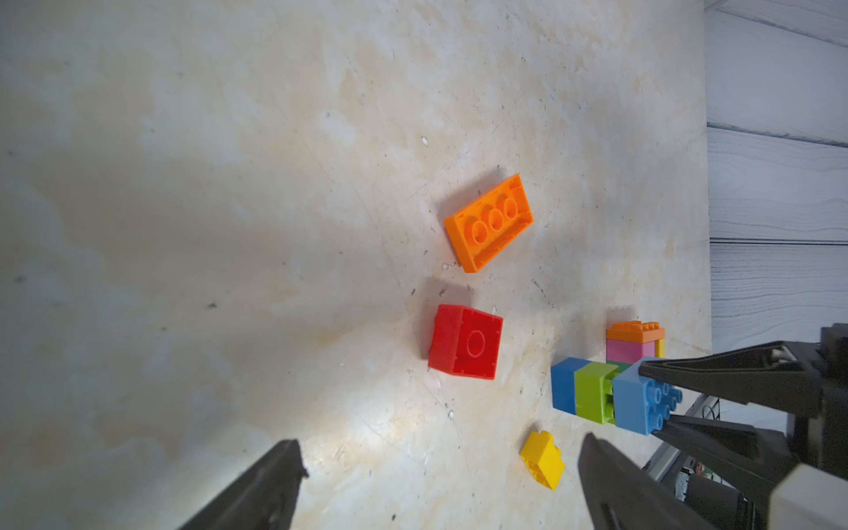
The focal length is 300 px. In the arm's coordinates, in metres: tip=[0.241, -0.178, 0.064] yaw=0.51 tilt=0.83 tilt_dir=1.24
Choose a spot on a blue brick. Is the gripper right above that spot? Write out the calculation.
Blue brick: at (646, 400)
Going straight down, the gripper lands at: (362, 403)
Gap right in the picture ≈ 0.159 m
Gap up in the picture ≈ -0.015 m
Picture right, in the arm's axes = (cos(yaw), sin(yaw)) = (cos(0.51), sin(0.51)) = (0.873, 0.488)
Picture up, in the arm's axes = (-sin(yaw), cos(yaw)) = (-0.488, 0.873)
Move = gap right * picture right + gap up * picture up = 0.159 * (0.873, 0.488) + (-0.015) * (-0.488, 0.873) = (0.146, 0.064) m
Target = tip + move = (0.241, -0.178) + (0.146, 0.064) = (0.387, -0.114) m
Length of the move = sqrt(0.146^2 + 0.064^2) = 0.159 m
Lined up (within 0.02 m)? 0.159 >= 0.02, so no
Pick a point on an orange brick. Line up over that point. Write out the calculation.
Orange brick: at (484, 227)
Going straight down, the gripper lands at: (362, 403)
Gap right in the picture ≈ 0.066 m
Gap up in the picture ≈ 0.082 m
Picture right, in the arm's axes = (cos(yaw), sin(yaw)) = (cos(0.51), sin(0.51)) = (0.873, 0.488)
Picture up, in the arm's axes = (-sin(yaw), cos(yaw)) = (-0.488, 0.873)
Move = gap right * picture right + gap up * picture up = 0.066 * (0.873, 0.488) + 0.082 * (-0.488, 0.873) = (0.018, 0.104) m
Target = tip + move = (0.241, -0.178) + (0.018, 0.104) = (0.259, -0.074) m
Length of the move = sqrt(0.018^2 + 0.104^2) = 0.106 m
Lined up before moving (within 0.02 m)? 0.106 >= 0.02, so no
